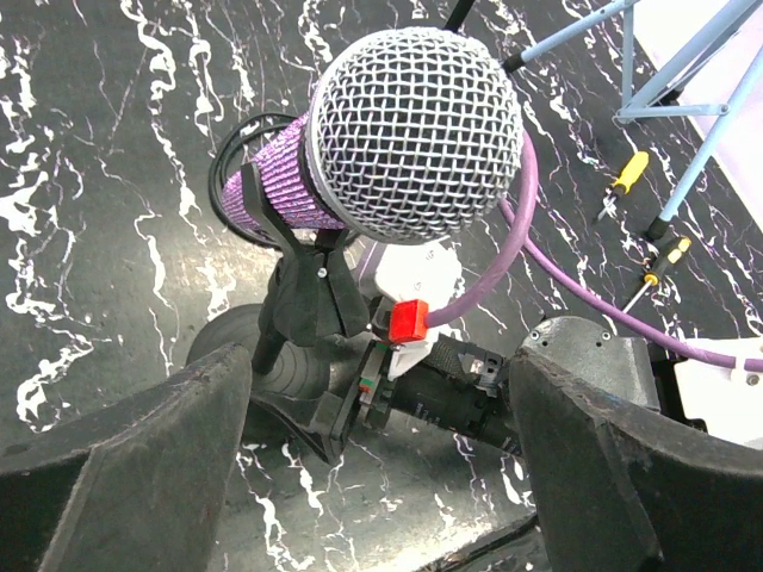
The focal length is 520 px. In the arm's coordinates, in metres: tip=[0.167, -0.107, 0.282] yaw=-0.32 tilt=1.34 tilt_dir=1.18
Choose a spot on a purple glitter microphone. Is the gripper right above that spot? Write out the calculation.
Purple glitter microphone: pixel (408, 134)
Spot straight below the gripper: (262, 467)
Error right in the image ≈ -0.010 m, ignoring height (the point only appears right of the landing spot because of the viewpoint)
Error up in the image ≈ 0.031 m
Image right, in the arm's axes = (cos(yaw), sin(yaw)) = (cos(-0.32), sin(-0.32)) = (0.949, -0.315)
Image up, in the arm's axes = (-sin(yaw), cos(yaw)) = (0.315, 0.949)
Move = error right · image right + error up · image up = -0.010 · (0.949, -0.315) + 0.031 · (0.315, 0.949) = (0.000, 0.033) m
Goal = tip + move = (0.167, -0.107) + (0.000, 0.033) = (0.167, -0.074) m
Length of the move = √(0.000² + 0.033²) = 0.033 m
Lined up (within 0.02 m)? 0.033 ≥ 0.02, so no
